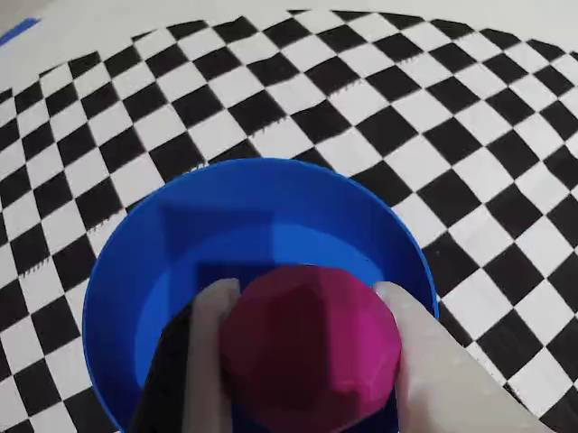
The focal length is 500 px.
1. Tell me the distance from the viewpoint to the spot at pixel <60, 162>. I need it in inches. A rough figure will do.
approximately 8 inches
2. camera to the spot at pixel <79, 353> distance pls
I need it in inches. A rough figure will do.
approximately 6 inches
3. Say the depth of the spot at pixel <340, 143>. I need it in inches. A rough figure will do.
approximately 8 inches
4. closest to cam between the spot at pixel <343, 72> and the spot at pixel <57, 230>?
the spot at pixel <57, 230>
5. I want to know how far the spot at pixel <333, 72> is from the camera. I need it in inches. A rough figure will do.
approximately 9 inches
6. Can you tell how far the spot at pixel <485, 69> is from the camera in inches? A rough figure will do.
approximately 9 inches
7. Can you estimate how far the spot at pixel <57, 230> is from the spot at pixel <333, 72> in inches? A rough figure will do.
approximately 6 inches
